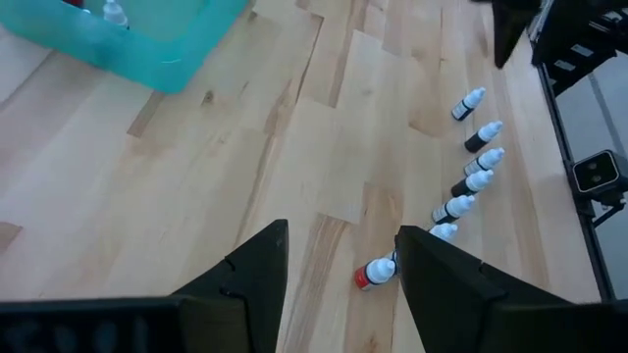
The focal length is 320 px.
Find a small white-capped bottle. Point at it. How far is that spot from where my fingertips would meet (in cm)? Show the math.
Where the fingertips would meet: pixel (346, 234), depth ~ 11.0 cm
Small white-capped bottle: pixel (456, 206), depth ~ 28.9 cm
Ahead = object depth - fingertip depth = 28.9 - 11.0 = 17.9 cm
Right of the fingertips ~ 11.8 cm
Down from the fingertips ~ 0.6 cm
Total distance = sqrt(ahead**2 + right**2 + down**2) = sqrt(17.9**2 + 11.8**2 + 0.6**2) = 21.4 cm
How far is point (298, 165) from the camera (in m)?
0.303
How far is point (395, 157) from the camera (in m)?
0.342
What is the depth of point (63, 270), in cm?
21.1
